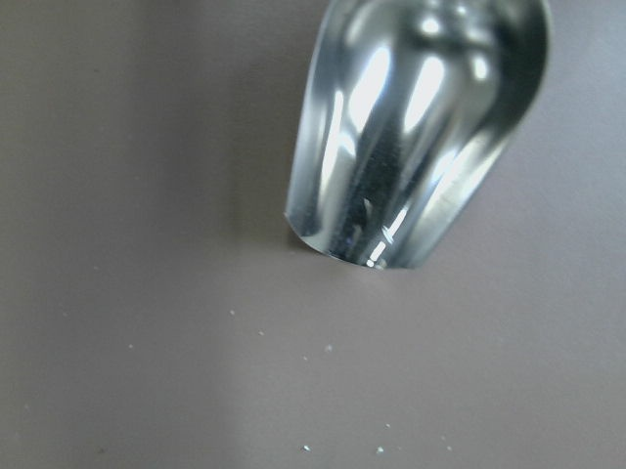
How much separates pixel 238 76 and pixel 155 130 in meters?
0.049

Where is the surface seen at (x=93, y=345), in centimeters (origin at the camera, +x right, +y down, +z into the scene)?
(-11.3, 5.8, 23.2)

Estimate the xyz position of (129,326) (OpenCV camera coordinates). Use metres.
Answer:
(-0.095, 0.048, 0.232)

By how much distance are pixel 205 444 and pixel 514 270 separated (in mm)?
188

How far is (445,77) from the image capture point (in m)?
0.208

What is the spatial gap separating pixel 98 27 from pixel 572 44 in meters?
0.240

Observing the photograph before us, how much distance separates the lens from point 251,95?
0.743ft

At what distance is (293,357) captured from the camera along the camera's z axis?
0.781 feet

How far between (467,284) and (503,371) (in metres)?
0.053

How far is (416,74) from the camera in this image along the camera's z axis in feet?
0.677

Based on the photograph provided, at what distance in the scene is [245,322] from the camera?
0.772 feet

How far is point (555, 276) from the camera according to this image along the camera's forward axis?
0.243 m

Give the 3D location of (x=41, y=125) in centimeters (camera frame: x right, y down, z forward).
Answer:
(-13.4, -5.3, 22.2)

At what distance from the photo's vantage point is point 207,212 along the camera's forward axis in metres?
0.230

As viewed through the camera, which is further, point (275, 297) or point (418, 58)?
point (275, 297)

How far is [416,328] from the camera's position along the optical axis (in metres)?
0.241

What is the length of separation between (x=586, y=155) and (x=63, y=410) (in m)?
0.305

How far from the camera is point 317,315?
0.237 metres

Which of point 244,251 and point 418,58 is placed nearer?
point 418,58

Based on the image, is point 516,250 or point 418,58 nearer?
point 418,58

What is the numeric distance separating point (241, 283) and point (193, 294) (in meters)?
0.025
